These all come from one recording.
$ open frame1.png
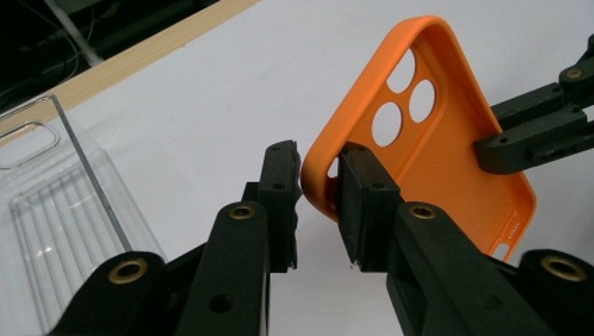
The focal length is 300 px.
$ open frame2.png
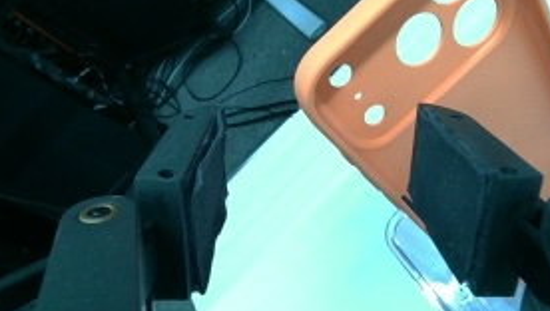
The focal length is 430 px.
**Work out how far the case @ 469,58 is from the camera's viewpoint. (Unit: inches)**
5.4 inches

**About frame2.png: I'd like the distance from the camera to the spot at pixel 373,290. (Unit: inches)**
9.2 inches

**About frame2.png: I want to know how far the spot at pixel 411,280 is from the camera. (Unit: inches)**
8.8 inches

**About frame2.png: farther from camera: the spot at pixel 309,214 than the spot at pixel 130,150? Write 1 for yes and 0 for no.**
0

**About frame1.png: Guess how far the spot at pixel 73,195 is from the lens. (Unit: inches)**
10.8 inches

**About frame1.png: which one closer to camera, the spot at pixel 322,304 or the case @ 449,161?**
the case @ 449,161

